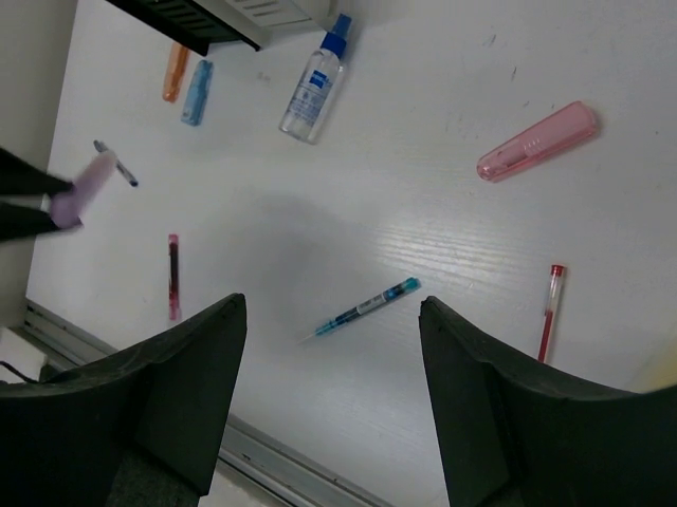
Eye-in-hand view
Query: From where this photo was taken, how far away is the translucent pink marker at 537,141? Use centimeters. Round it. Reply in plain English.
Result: The picture puts the translucent pink marker at 537,141 at a depth of 30 cm.
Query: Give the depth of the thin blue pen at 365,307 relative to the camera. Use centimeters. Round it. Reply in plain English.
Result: The thin blue pen at 365,307 is at a depth of 37 cm.
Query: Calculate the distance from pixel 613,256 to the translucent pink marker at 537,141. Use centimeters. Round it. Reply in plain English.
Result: The distance from pixel 613,256 to the translucent pink marker at 537,141 is 10 cm.
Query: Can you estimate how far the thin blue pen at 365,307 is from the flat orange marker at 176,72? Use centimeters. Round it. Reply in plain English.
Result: Taking depth into account, the flat orange marker at 176,72 and the thin blue pen at 365,307 are 43 cm apart.
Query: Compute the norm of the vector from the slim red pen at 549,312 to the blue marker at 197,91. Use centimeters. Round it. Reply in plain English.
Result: The straight-line distance between the slim red pen at 549,312 and the blue marker at 197,91 is 48 cm.
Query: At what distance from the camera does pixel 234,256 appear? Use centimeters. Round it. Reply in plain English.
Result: Seen from the camera, pixel 234,256 lies at a depth of 48 cm.
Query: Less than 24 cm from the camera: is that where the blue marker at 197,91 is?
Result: no
